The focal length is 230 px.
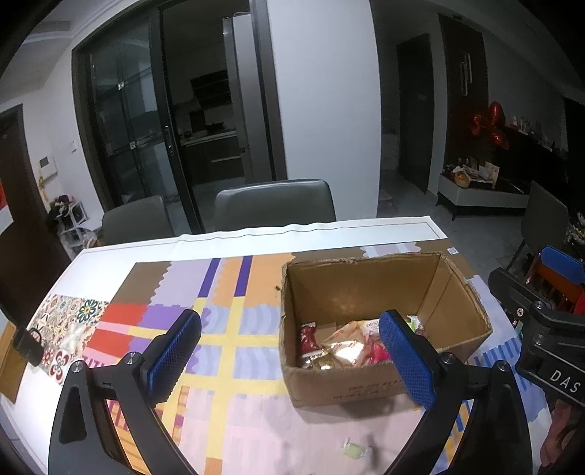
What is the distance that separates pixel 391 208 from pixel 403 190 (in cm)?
109.1

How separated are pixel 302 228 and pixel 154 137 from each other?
1358 mm

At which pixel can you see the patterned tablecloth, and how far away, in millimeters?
(227, 292), 461 millimeters

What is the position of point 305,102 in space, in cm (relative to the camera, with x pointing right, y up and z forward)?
(8.9, 80.7, 105.5)

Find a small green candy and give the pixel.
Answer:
(353, 448)

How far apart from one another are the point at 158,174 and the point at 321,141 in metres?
1.178

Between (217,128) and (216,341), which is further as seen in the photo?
(217,128)

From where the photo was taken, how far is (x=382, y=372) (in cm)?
17.4

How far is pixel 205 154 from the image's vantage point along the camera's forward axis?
3015 millimetres

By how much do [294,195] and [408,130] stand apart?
2.939 m

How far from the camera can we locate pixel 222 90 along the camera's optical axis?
8.715 feet

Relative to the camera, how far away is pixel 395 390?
22.7 centimetres

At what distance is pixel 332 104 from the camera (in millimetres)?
1059

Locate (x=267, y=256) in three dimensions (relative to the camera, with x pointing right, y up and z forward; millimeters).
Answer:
(-55, -20, 552)

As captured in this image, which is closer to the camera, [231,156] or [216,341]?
[216,341]

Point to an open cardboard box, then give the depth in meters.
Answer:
[366, 285], 0.304 meters

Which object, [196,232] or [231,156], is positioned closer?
[196,232]

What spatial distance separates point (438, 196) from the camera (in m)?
2.104

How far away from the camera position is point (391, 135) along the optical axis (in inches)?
112.59

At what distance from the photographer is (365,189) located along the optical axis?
4.504ft
